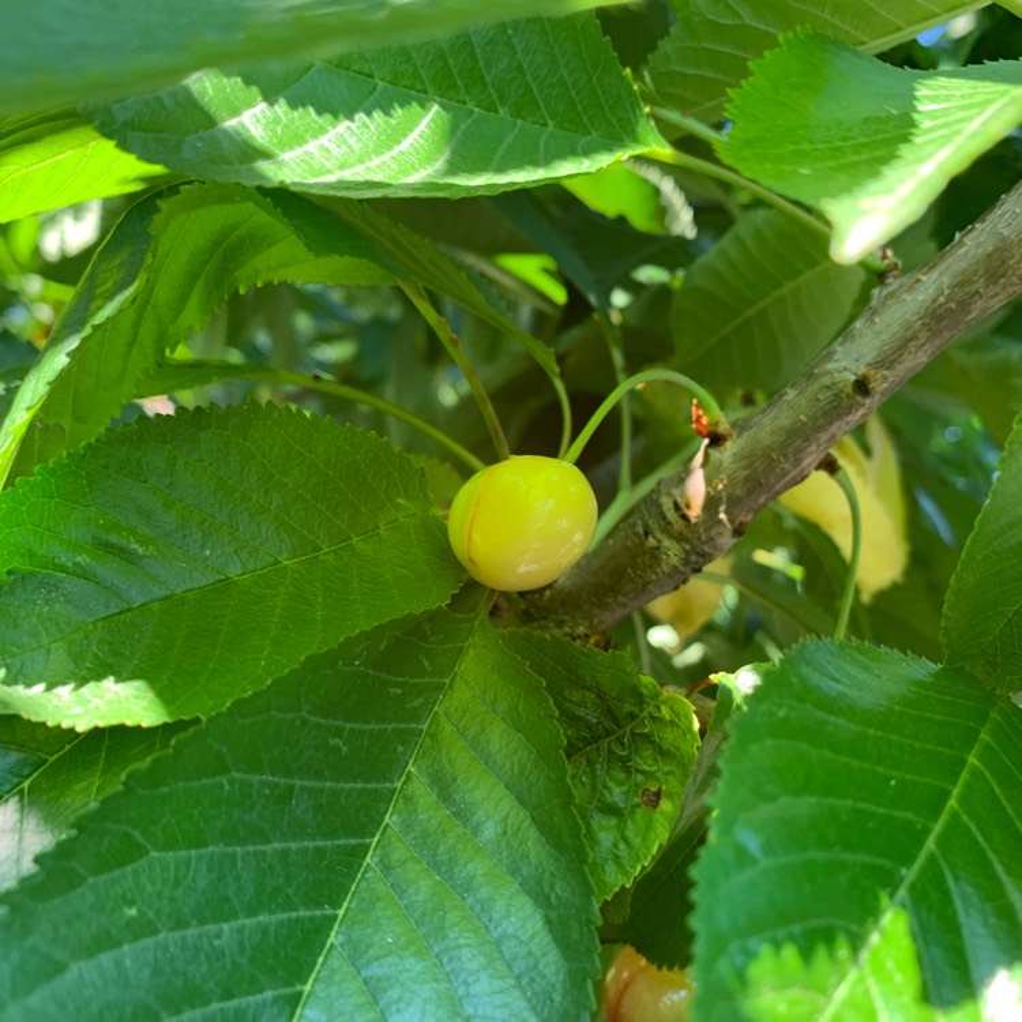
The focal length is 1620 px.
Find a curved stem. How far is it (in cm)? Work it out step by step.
Position in the image: (346, 395)
Edge pixels: (172, 360), (485, 466)
Size in the image = √((485 − 172)² + (466 − 360)²) = 330 px
True size ≈ 5.0 cm
Depth = focal length × true size / size in the image = 1620 × 5.0 / 330 = 24.5 cm
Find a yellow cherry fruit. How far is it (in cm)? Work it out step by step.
Position in the image: (522, 522)
Edge pixels: (455, 553), (592, 488)
Size in the image = √((592 − 455)² + (553 − 488)²) = 152 px
True size ≈ 1.9 cm
Depth = focal length × true size / size in the image = 1620 × 1.9 / 152 = 20.2 cm
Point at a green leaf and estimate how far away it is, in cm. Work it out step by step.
Position in the image: (402, 117)
Edge pixels: (100, 130), (635, 101)
Size in the image = √((635 − 100)² + (130 − 101)²) = 536 px
True size ≈ 6.5 cm
Depth = focal length × true size / size in the image = 1620 × 6.5 / 536 = 19.6 cm
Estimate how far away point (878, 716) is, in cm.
18.5
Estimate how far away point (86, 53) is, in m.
0.140
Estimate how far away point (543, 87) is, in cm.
20.5
